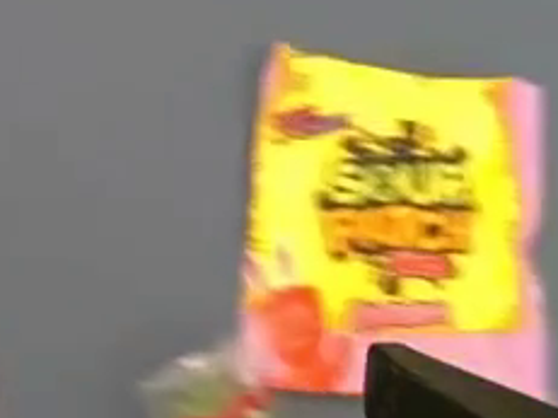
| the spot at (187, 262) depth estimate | 6.9 inches |
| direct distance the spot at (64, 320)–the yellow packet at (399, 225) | 3.3 inches |
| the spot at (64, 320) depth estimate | 6.3 inches |
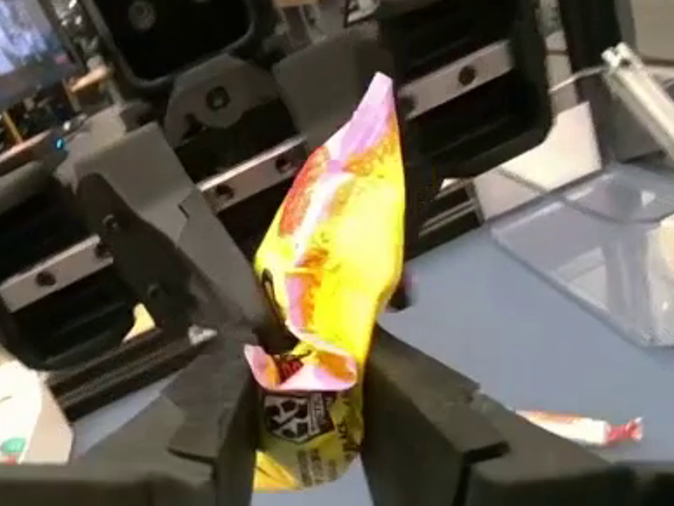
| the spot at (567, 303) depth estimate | 16.8 inches |
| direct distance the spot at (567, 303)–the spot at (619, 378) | 3.2 inches |
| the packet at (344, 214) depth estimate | 3.6 inches |
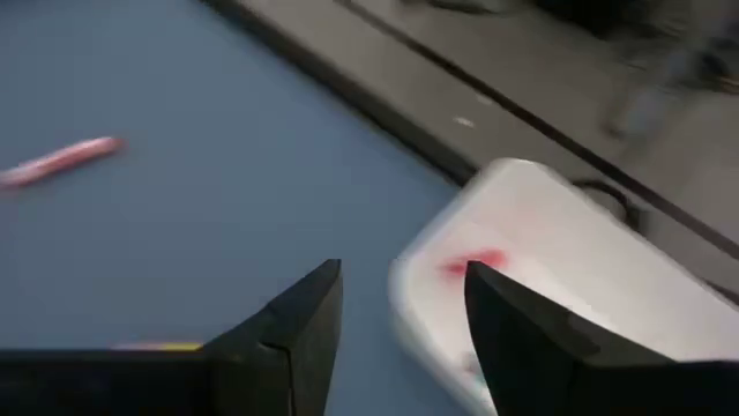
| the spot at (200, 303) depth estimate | 10.2 inches |
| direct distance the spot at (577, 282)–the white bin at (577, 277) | 0.2 inches |
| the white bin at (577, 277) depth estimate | 10.7 inches |
